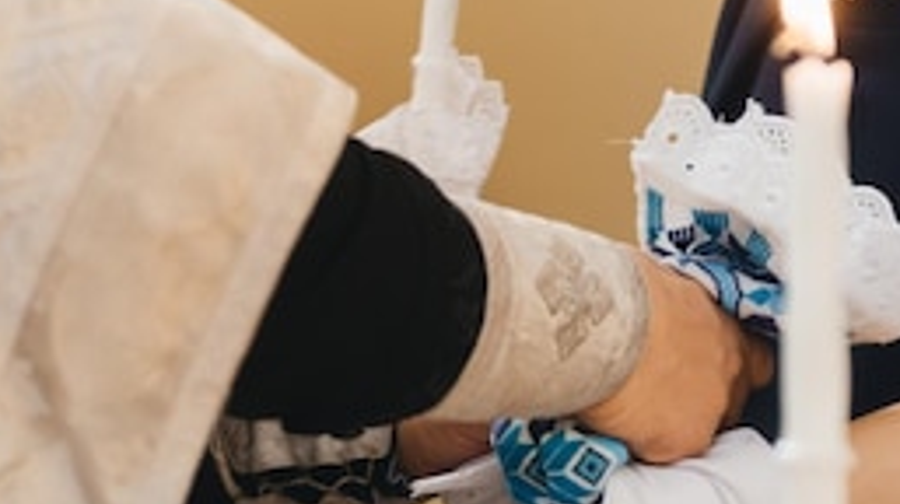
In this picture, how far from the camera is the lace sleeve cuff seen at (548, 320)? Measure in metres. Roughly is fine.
1.91 metres
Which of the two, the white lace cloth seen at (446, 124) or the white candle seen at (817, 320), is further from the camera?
The white lace cloth
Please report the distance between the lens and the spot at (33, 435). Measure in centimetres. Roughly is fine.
179 centimetres
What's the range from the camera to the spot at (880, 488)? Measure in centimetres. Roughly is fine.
198 centimetres
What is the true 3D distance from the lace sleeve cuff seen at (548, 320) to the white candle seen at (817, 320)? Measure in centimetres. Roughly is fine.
59 centimetres
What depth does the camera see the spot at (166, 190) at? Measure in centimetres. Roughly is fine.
178 centimetres
